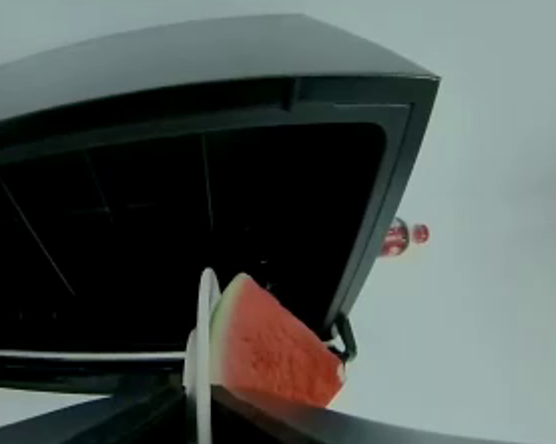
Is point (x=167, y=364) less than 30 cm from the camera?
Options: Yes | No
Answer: No
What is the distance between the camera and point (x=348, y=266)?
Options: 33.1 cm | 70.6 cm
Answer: 33.1 cm
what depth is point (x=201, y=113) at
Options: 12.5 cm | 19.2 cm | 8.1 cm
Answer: 19.2 cm
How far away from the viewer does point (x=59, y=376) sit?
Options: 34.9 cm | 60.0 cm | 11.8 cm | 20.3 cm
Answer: 34.9 cm
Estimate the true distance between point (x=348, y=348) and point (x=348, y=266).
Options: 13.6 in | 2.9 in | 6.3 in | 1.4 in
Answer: 6.3 in
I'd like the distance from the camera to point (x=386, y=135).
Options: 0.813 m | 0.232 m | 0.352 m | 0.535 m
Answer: 0.232 m
